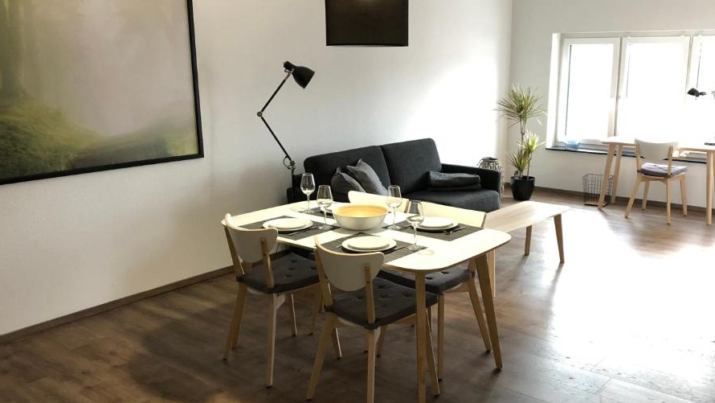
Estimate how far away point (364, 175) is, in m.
4.934
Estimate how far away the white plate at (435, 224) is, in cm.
330.9
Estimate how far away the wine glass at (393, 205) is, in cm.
339.6
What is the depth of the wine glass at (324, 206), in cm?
350.8
